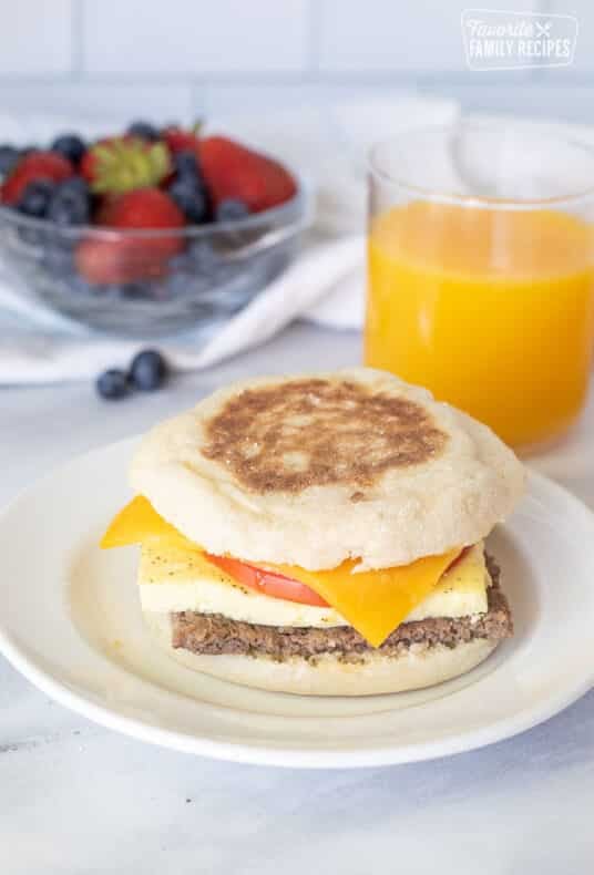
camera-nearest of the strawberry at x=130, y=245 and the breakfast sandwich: breakfast sandwich
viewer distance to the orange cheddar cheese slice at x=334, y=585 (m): 0.463
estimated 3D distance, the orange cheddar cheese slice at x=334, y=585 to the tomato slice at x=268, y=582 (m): 0.018
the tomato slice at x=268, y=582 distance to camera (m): 0.472
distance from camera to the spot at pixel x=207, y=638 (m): 0.476
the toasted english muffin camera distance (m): 0.483
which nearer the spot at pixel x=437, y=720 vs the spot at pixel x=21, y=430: spot at pixel x=437, y=720
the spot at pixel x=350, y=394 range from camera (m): 0.530
